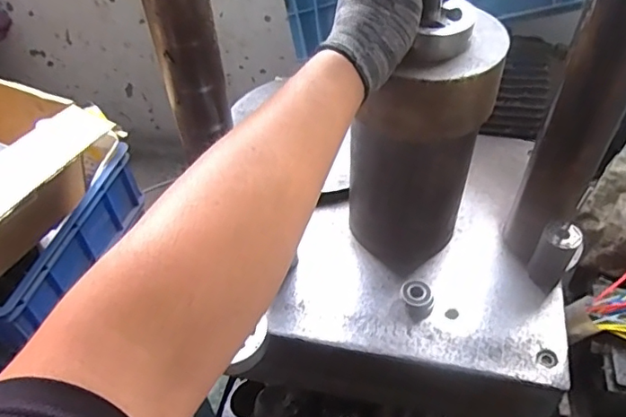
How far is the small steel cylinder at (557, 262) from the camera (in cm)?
58.3
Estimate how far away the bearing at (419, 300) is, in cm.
58.7
